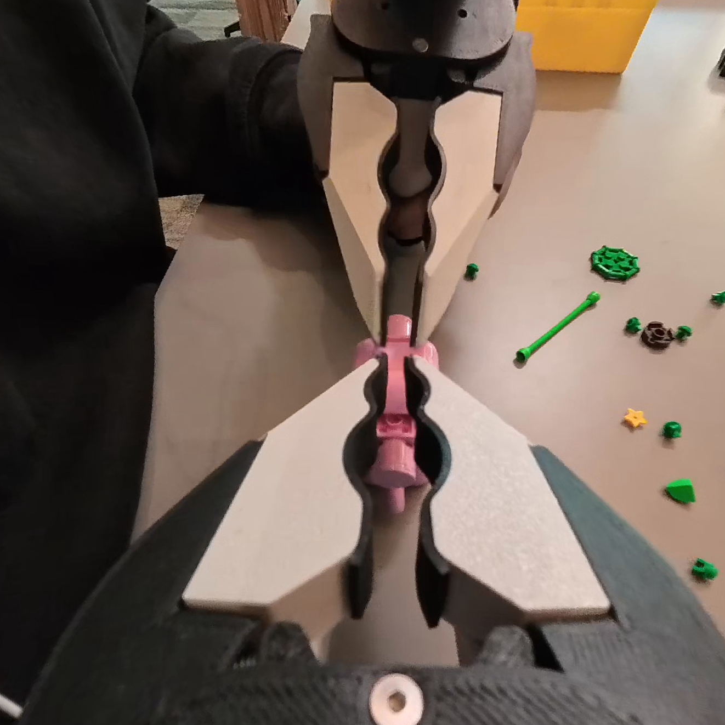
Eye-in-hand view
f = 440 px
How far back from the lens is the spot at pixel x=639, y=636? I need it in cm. Approx. 5.4 cm
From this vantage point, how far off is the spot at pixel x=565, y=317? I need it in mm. Approx. 243 mm
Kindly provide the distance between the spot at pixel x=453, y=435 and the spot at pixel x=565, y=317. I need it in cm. Approx. 18.0 cm
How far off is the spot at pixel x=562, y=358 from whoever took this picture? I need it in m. Approx. 0.230 m
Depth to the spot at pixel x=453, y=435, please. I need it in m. Approx. 0.095 m
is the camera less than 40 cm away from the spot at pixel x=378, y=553 Yes
